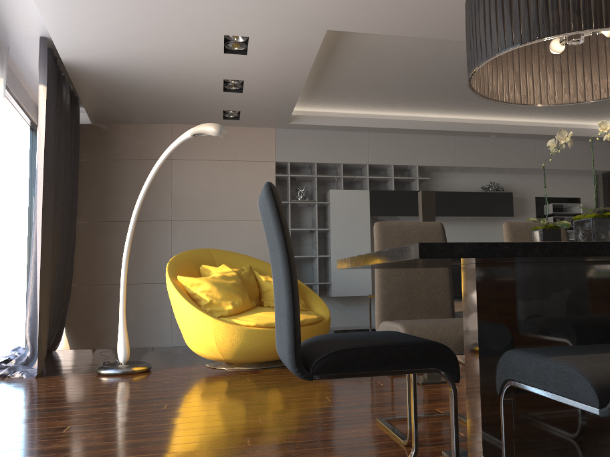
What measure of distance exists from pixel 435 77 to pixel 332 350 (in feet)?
15.4

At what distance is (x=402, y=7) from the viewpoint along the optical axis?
3922 millimetres

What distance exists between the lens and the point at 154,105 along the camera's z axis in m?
6.20

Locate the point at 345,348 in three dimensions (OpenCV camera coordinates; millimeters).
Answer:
(115, 341, 1668)

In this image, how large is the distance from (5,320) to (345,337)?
4.78 metres

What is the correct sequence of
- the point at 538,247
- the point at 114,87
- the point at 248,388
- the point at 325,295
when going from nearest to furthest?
the point at 538,247, the point at 248,388, the point at 114,87, the point at 325,295

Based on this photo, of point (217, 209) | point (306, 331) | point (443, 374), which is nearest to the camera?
point (443, 374)

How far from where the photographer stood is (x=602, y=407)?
3.56 ft

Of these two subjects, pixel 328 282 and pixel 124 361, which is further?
pixel 328 282

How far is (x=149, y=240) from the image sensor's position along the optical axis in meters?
6.77

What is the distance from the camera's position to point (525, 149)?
7479mm

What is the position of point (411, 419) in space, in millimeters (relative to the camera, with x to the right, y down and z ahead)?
(418, 758, 2291)

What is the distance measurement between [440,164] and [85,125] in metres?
4.18

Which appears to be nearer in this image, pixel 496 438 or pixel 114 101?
pixel 496 438

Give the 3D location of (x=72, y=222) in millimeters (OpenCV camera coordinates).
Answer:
(-2416, -58, 6469)

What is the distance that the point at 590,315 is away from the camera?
6.39ft

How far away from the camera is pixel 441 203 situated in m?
7.24

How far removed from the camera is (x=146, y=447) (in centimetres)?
253

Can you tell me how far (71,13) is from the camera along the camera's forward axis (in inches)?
163

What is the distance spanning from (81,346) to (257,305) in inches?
97.8

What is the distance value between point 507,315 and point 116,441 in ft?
5.86

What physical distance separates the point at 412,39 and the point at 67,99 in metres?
3.44

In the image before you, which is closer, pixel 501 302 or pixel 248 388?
pixel 501 302
